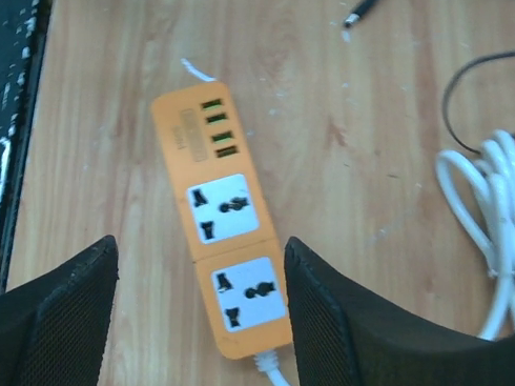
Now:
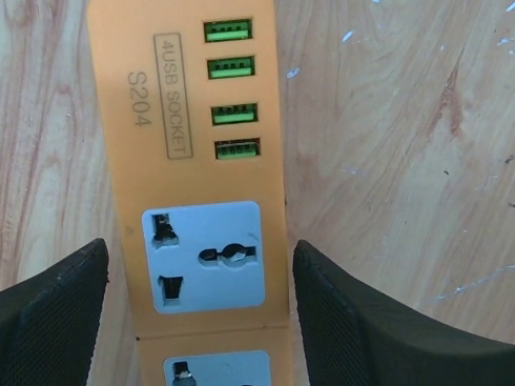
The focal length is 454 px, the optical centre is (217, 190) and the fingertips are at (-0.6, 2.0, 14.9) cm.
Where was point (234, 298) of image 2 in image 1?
[243, 227]
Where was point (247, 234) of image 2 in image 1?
[240, 190]
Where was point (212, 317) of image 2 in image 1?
[233, 240]
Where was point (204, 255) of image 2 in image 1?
[221, 206]
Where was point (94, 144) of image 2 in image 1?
[156, 186]
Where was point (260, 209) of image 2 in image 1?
[244, 177]
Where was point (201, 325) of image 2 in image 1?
[228, 246]
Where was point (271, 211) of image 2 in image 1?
[250, 177]
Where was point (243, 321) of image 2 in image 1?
[250, 239]
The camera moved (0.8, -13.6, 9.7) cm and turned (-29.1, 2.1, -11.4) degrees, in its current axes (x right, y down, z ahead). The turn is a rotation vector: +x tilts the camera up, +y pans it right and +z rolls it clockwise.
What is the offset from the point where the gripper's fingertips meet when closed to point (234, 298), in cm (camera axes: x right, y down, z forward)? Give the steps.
Same point in image 1: (243, 227)
Lens distortion: small
Corrected for the turn = (243, 227) rotated by (29.1, -2.1, 11.4) degrees = (244, -11)
Parallax in y = -11 - 298 = -309 px
Pixels from centre = -11 - 190 = -201 px
Depth = (focal length · move down - pixels from centre · move ahead) / parallax = (454 · (-13.6) - (-201) · 9.7) / (-309) = (-6174.4 - (-1949.7)) / (-309) = -4224.7 / (-309) = 13.7 cm
Right of the camera = (x - centre x) · depth / focal length = (234 - 217) · 13.7 / 454 = 0.5 cm
Down from the camera = (y - centre y) · depth / focal length = (298 - 190) · 13.7 / 454 = 3.3 cm
From the fingertips = (right, down, depth) - fingertips = (0.5, 3.3, 13.7) - (-0.6, 2.0, 14.9) = (1.1, 1.3, -1.2) cm
If I closed now, would that point be between the fingertips? yes
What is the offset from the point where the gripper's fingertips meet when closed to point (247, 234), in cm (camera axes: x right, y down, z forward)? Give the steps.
Same point in image 1: (240, 190)
Lens distortion: small
Corrected for the turn = (240, 190) rotated by (29.1, -2.1, 11.4) degrees = (250, -57)
Parallax in y = -57 - 234 = -291 px
Pixels from centre = -57 - 190 = -247 px
Depth = (focal length · move down - pixels from centre · move ahead) / parallax = (454 · (-13.6) - (-247) · 9.7) / (-291) = (-6174.4 - (-2395.9)) / (-291) = -3778.5 / (-291) = 13.0 cm
Right of the camera = (x - centre x) · depth / focal length = (247 - 217) · 13.0 / 454 = 0.9 cm
Down from the camera = (y - centre y) · depth / focal length = (234 - 190) · 13.0 / 454 = 1.3 cm
From the fingertips = (right, down, depth) - fingertips = (0.9, 1.3, 13.0) - (-0.6, 2.0, 14.9) = (1.5, -0.7, -1.9) cm
If I closed now, would that point be between the fingertips? no
